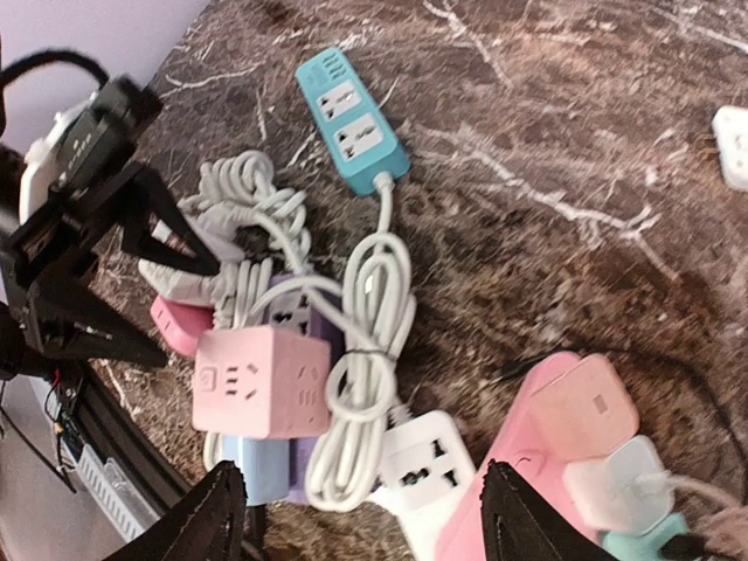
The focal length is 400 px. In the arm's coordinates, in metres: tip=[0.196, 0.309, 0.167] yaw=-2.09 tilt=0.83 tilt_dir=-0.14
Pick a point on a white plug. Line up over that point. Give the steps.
White plug: pixel (427, 470)
Going straight down, the gripper lands at: (452, 441)
Offset right in the image ≈ -0.014 m
Offset up in the image ≈ -0.016 m
Image right, in the arm's axes = (cos(yaw), sin(yaw)) = (cos(-2.09), sin(-2.09)) = (-0.496, -0.868)
Image up, in the arm's axes = (-sin(yaw), cos(yaw)) = (0.868, -0.496)
Move = offset right × image right + offset up × image up = -0.014 × (-0.496, -0.868) + (-0.016) × (0.868, -0.496) = (-0.007, 0.020) m
New position = tip + move = (0.196, 0.309) + (-0.007, 0.020) = (0.189, 0.329) m
Distance to move = √((-0.007)² + 0.020²) = 0.021 m
Lined up already (within 0.02 m)? 0.021 ≥ 0.02, so no
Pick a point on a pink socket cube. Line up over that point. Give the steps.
Pink socket cube: pixel (261, 376)
Going straight down, the gripper lands at: (452, 441)
Offset right in the image ≈ -0.084 m
Offset up in the image ≈ 0.035 m
Image right, in the arm's axes = (cos(yaw), sin(yaw)) = (cos(-2.09), sin(-2.09)) = (-0.496, -0.868)
Image up, in the arm's axes = (-sin(yaw), cos(yaw)) = (0.868, -0.496)
Move = offset right × image right + offset up × image up = -0.084 × (-0.496, -0.868) + 0.035 × (0.868, -0.496) = (0.072, 0.056) m
New position = tip + move = (0.196, 0.309) + (0.072, 0.056) = (0.268, 0.365) m
Distance to move = √(0.072² + 0.056²) = 0.091 m
Lined up already (within 0.02 m)? 0.091 ≥ 0.02, so no
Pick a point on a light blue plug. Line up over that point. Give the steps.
Light blue plug: pixel (365, 146)
Going straight down, the gripper lands at: (452, 441)
Offset right in the image ≈ -0.053 m
Offset up in the image ≈ 0.205 m
Image right, in the arm's axes = (cos(yaw), sin(yaw)) = (cos(-2.09), sin(-2.09)) = (-0.496, -0.868)
Image up, in the arm's axes = (-sin(yaw), cos(yaw)) = (0.868, -0.496)
Move = offset right × image right + offset up × image up = -0.053 × (-0.496, -0.868) + 0.205 × (0.868, -0.496) = (0.204, -0.056) m
New position = tip + move = (0.196, 0.309) + (0.204, -0.056) = (0.400, 0.253) m
Distance to move = √(0.204² + (-0.056)²) = 0.212 m
Lined up already (within 0.02 m)? 0.212 ≥ 0.02, so no
